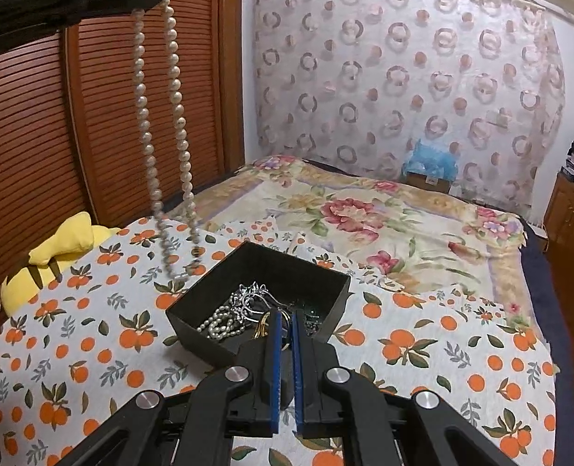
Operator: Estimate how far the point at [107, 241] lies from the point at [221, 28] in the physical scene. No need to be exact. Write numbers in words.
Robot: One hundred sixteen centimetres
Operator: ok so the point at [221, 28] and the point at [266, 295], which one is further away from the camera in this shot
Robot: The point at [221, 28]
Operator: Need the closer of the point at [419, 135] and the point at [167, 180] to the camera.
Robot: The point at [167, 180]
Operator: depth of the point at [250, 119]
No need to be exact. Write numbers in words.
Robot: Two hundred twenty-five centimetres
Operator: What's the depth of the point at [107, 241] in this frame? No need to be exact. Write numbers in words.
Robot: Forty-three centimetres
Operator: The point at [96, 314] is how far from the camera? No need to be exact. Write numbers in words.
Robot: Twenty-nine centimetres
Operator: how far the point at [419, 135] from the point at [250, 119]
No need to be exact. Write numbers in words.
Robot: One hundred thirty-four centimetres
